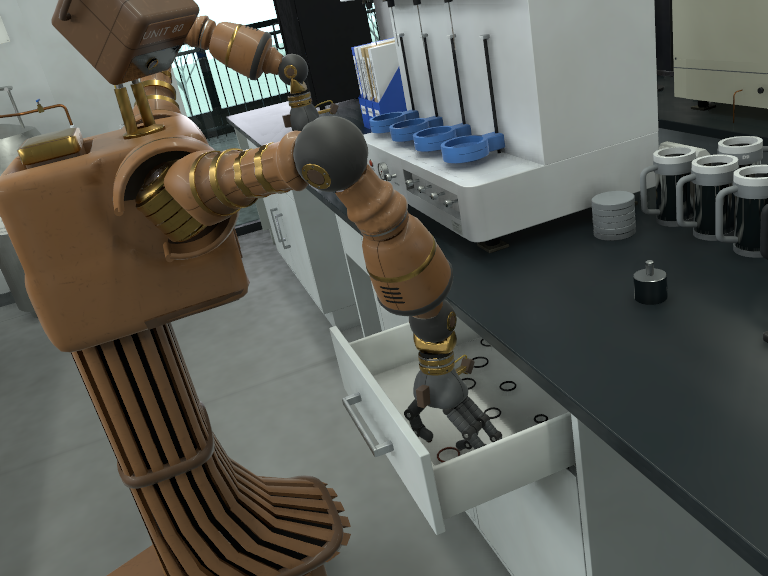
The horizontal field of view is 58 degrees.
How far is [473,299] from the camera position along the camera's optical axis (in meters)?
1.339

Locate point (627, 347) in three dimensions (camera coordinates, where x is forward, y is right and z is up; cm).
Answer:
(108.6, 37.9, -9.3)

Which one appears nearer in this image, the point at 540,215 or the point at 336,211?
the point at 540,215

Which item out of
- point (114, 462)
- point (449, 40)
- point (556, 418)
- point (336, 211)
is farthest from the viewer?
point (114, 462)

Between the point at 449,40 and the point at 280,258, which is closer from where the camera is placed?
the point at 449,40

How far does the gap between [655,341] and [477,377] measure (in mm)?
417

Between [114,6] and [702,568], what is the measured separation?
1.429 m

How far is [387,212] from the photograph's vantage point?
94.6 cm

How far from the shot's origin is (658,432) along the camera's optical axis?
2.931ft

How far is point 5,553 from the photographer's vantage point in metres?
2.250

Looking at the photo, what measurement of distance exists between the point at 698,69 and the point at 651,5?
2.848ft

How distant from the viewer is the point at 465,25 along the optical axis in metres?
1.596

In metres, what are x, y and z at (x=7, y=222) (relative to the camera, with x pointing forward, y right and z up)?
(1.156, -0.624, 0.109)

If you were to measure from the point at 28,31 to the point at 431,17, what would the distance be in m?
3.239

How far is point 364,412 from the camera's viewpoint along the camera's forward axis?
1.357 m

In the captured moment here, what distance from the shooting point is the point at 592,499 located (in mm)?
1134

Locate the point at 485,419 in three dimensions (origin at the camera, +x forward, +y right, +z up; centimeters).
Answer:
(116.1, 16.9, -21.9)

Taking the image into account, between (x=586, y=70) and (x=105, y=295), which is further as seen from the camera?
(x=586, y=70)

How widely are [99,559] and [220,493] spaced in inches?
35.12

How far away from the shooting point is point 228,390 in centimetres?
292.8

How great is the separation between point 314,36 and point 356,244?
1829mm

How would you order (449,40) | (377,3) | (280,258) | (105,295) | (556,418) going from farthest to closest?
(280,258) → (377,3) → (449,40) → (105,295) → (556,418)

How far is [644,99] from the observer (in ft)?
4.887
